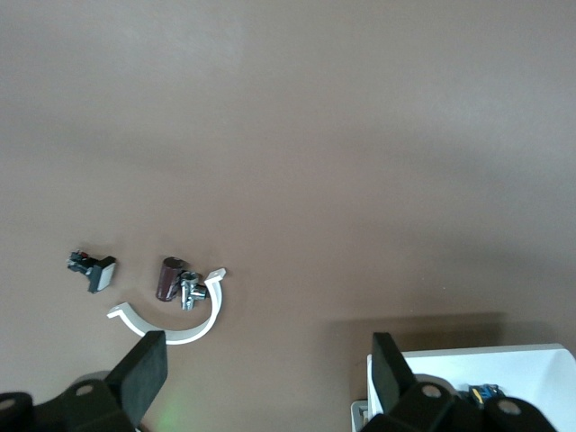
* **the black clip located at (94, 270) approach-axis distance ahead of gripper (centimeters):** 32.9
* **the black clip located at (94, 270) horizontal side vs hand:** left
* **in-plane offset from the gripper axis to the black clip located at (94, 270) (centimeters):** left by 27.0 and down by 3.9
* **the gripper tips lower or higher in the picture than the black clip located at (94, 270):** lower
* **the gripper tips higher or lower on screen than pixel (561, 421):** higher
